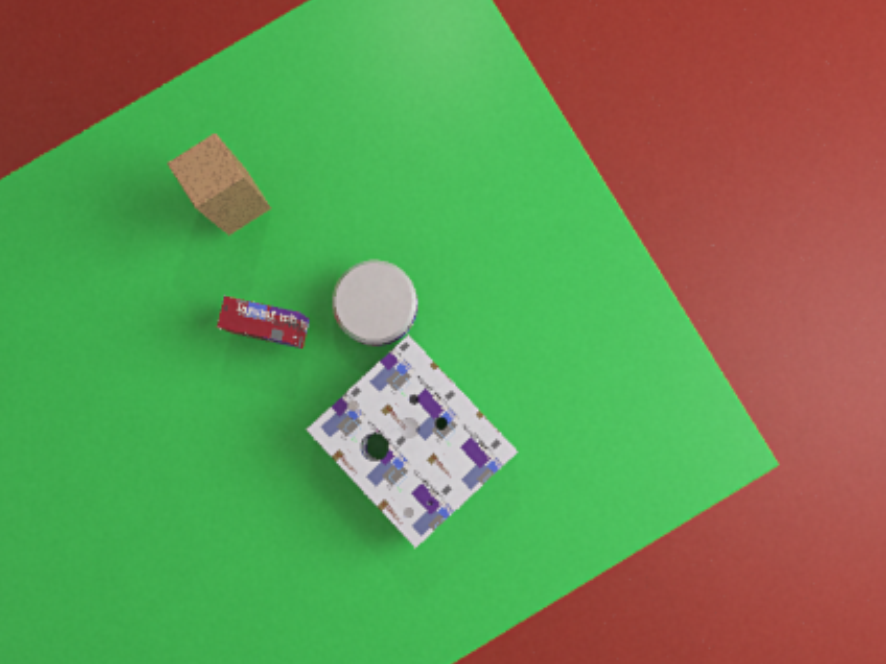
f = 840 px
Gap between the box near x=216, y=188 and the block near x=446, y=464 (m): 0.202
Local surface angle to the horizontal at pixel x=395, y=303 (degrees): 0
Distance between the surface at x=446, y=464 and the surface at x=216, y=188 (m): 0.334
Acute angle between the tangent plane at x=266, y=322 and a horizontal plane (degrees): 0
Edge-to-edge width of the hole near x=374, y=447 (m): 0.028
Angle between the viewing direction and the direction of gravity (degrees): 6
